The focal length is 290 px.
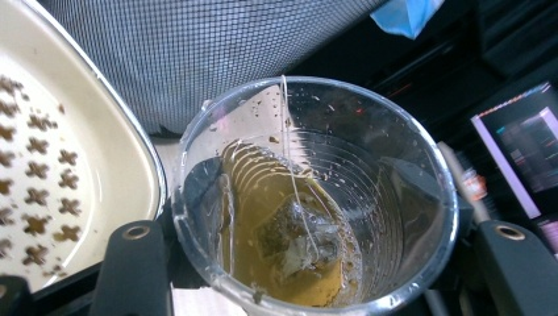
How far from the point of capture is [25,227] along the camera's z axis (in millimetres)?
101

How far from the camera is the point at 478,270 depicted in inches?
2.61

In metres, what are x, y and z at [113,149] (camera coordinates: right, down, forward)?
(-0.073, -0.004, 0.126)

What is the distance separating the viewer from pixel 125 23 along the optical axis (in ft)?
0.646

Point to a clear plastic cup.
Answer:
[316, 198]

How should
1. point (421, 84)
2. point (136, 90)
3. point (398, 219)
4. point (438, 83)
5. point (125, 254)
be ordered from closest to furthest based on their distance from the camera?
point (125, 254) → point (398, 219) → point (136, 90) → point (438, 83) → point (421, 84)

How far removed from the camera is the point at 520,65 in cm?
123.5

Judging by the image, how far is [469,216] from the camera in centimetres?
7.4

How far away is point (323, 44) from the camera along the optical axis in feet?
0.760

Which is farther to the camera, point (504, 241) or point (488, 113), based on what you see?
point (488, 113)

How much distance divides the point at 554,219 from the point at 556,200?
0.071 metres

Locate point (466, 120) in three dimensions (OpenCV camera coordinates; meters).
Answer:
(0.907, -0.179, 1.370)

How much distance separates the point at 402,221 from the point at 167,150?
255 millimetres

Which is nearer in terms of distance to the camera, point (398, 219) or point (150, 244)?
point (150, 244)

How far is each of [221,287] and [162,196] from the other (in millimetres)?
70

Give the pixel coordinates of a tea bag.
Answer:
(290, 240)

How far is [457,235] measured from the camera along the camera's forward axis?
0.240 feet

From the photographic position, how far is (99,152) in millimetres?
127

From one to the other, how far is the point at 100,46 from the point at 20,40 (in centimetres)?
10.3
